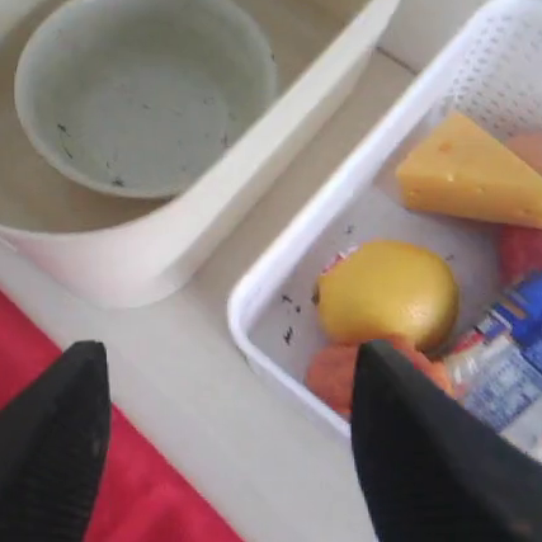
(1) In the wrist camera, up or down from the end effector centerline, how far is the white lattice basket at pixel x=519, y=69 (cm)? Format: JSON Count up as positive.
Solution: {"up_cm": 2.9}
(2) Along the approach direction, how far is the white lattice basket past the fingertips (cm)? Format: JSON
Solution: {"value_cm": 21.9}
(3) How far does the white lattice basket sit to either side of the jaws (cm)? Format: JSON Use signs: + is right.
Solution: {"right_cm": 14.9}
